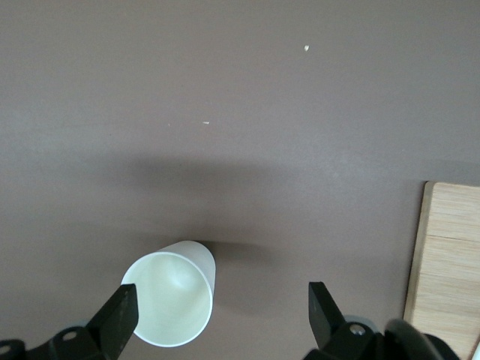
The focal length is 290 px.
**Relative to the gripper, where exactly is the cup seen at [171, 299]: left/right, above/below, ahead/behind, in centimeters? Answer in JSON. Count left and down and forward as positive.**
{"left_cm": 5.7, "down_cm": 6.9, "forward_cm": 11.1}

